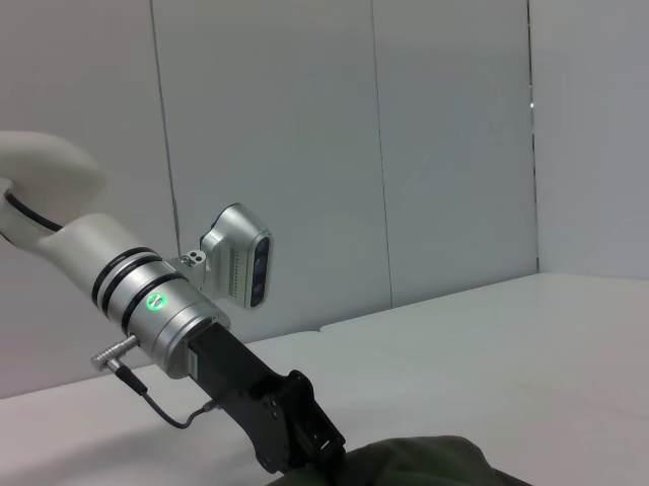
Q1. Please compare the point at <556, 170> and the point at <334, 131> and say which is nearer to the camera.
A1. The point at <334, 131>.

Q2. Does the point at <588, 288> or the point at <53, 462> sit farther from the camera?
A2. The point at <588, 288>.

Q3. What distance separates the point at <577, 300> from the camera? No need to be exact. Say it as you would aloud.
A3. Forty-one inches.

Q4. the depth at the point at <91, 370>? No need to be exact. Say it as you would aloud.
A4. Thirty-three inches.

